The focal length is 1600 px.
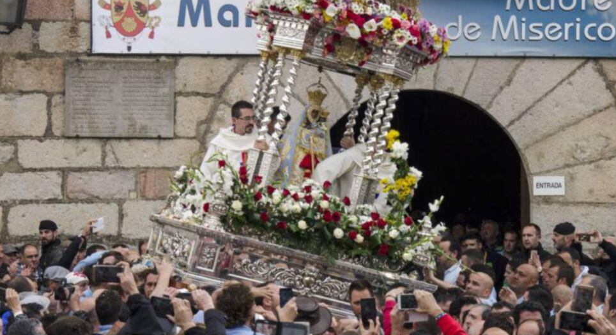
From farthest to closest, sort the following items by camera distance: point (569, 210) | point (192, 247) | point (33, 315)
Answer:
1. point (569, 210)
2. point (192, 247)
3. point (33, 315)

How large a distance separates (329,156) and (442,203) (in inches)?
246

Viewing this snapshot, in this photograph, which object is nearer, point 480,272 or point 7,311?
point 7,311

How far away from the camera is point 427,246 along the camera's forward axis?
12023 millimetres

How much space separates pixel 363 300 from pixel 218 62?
6386 millimetres

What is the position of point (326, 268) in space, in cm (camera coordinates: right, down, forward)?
(13, 74, 1167)

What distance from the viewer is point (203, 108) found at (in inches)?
581

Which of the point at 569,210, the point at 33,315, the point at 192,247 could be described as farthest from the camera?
the point at 569,210

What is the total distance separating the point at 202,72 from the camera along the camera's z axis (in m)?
14.7

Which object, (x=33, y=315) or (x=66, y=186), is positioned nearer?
(x=33, y=315)

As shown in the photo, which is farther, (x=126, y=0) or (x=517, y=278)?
(x=126, y=0)

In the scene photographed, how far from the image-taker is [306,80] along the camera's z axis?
14.7 meters

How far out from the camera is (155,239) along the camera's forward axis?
1219 centimetres

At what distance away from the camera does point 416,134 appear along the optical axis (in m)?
18.9

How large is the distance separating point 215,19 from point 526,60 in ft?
9.40

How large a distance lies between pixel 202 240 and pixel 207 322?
3.65 metres

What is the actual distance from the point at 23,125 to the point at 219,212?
3.83 metres

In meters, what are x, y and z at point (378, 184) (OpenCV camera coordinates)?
(0.55, 0.13, 12.47)

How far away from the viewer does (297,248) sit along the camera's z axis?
38.4 ft

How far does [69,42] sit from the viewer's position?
14738mm

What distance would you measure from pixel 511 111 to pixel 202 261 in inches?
169

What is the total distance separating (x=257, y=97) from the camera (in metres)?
12.7

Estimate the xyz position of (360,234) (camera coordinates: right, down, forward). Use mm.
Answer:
(381, 491, 11720)
